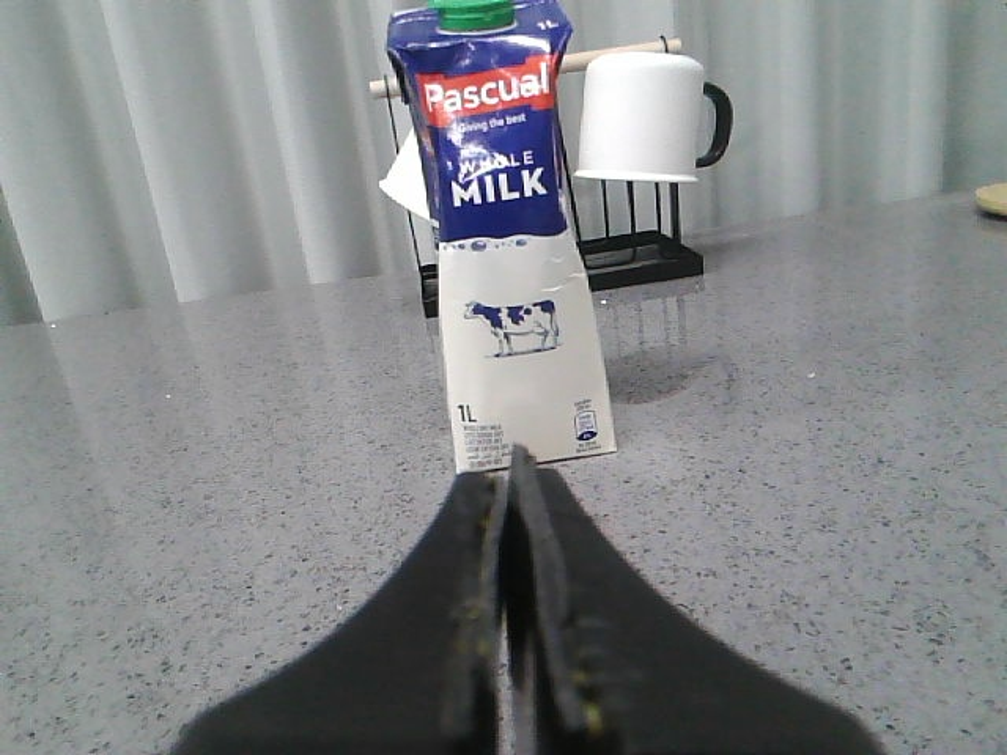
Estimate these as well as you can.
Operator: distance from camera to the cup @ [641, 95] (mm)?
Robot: About 541 millimetres from the camera.
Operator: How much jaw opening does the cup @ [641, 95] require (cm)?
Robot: I'd estimate 8.5 centimetres.
